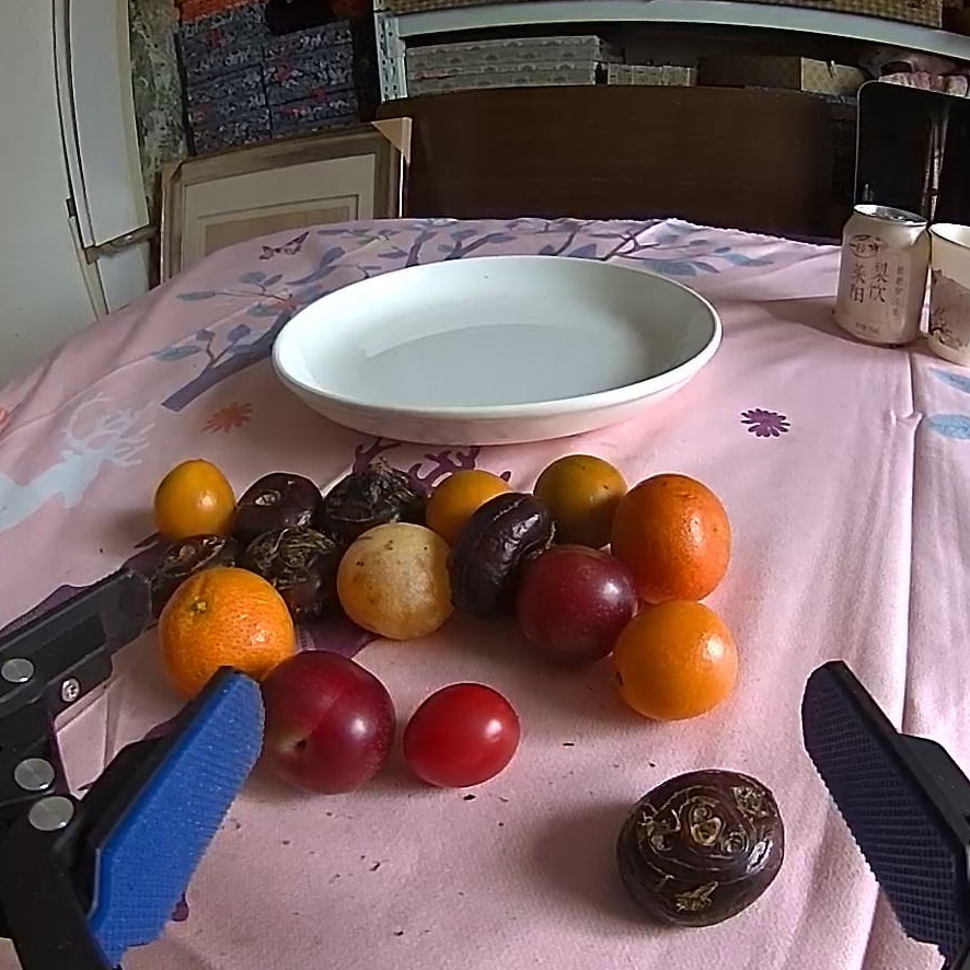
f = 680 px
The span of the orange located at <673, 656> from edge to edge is 4cm.
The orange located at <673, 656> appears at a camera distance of 18cm.
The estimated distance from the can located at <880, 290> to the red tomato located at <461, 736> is 39cm.
